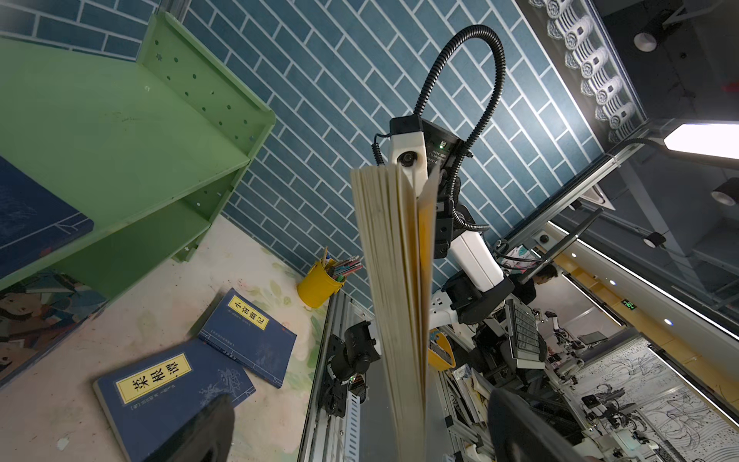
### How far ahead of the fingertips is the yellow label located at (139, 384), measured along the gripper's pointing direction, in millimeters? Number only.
191

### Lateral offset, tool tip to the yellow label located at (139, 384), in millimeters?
306 left

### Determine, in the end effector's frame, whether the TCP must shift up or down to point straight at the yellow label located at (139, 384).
down

